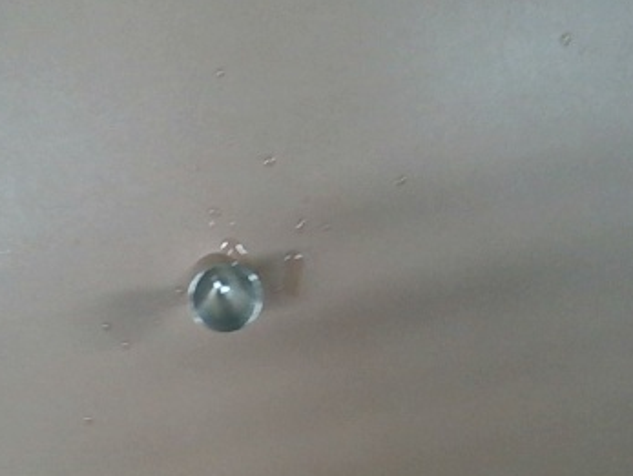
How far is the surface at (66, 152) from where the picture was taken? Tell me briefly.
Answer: 22 inches, roughly.
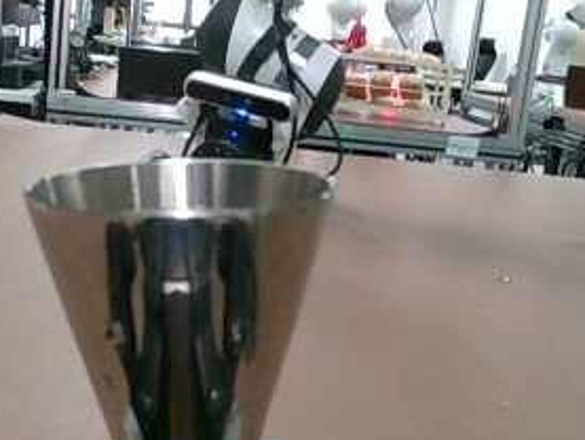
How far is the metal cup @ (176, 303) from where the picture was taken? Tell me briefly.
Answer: 4 inches, roughly.
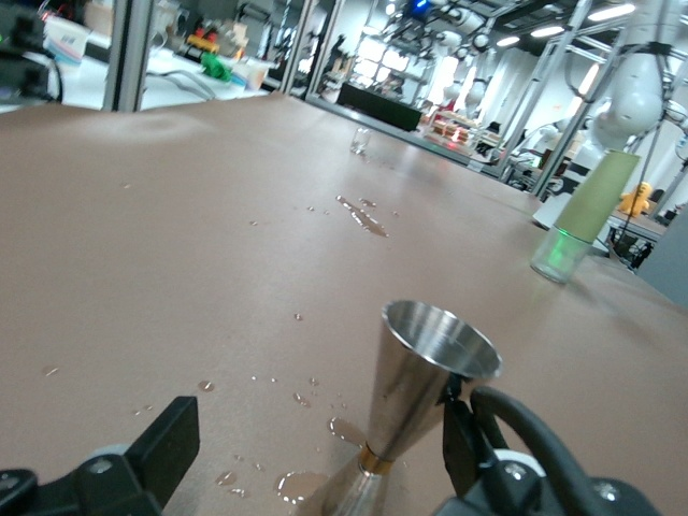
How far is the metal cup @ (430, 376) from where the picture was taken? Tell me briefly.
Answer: 6 inches, roughly.
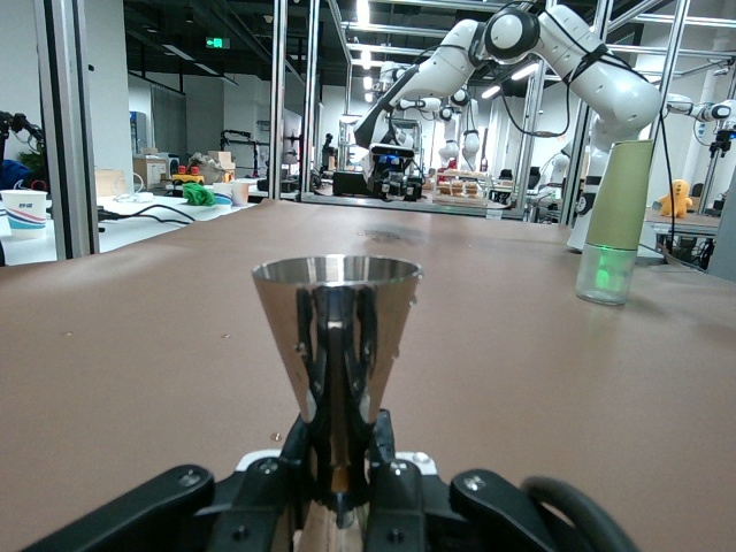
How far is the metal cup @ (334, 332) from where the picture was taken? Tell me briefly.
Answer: 4 inches, roughly.
